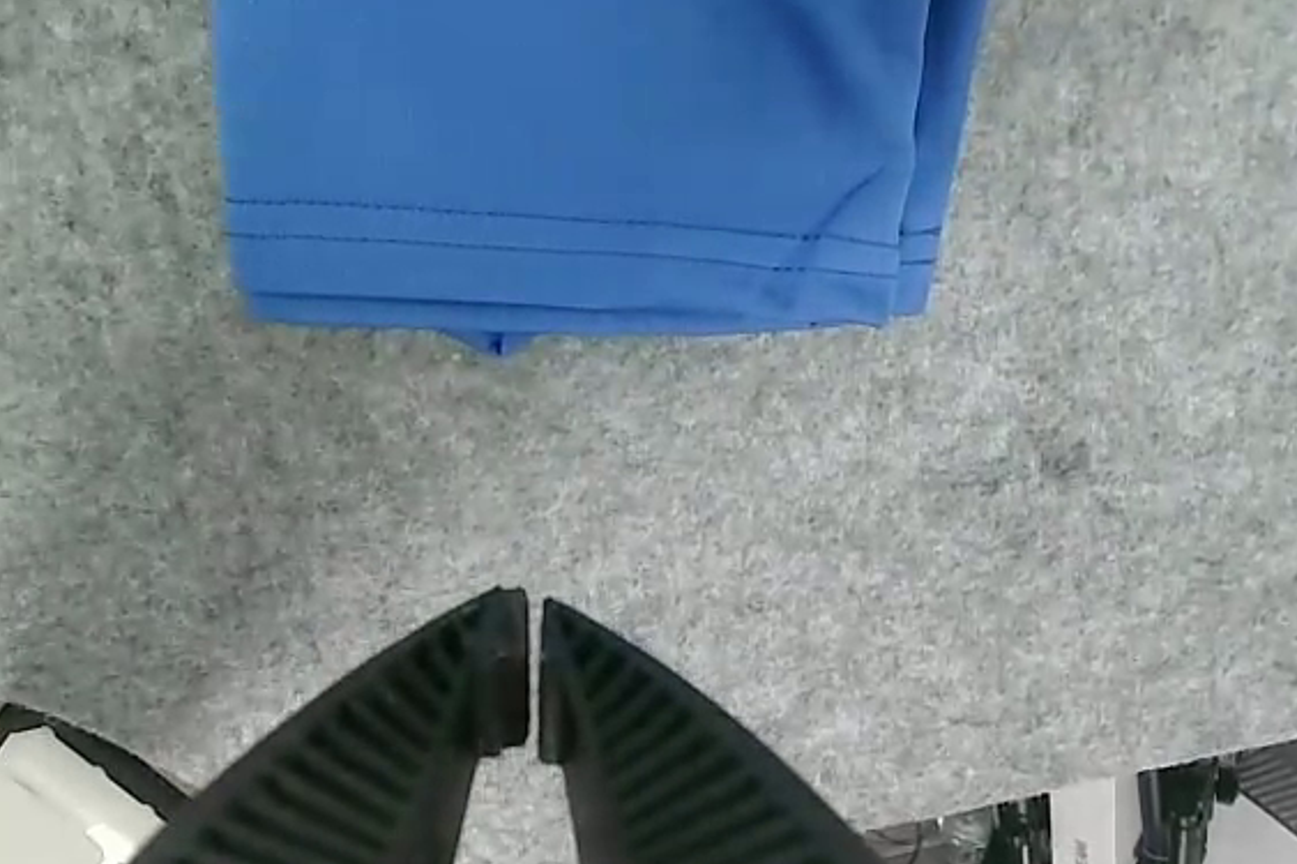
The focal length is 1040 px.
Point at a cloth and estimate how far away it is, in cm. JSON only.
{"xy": [639, 116], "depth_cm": 20.4}
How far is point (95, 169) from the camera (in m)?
0.216
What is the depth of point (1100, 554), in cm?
27.9
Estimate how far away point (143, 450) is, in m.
0.236
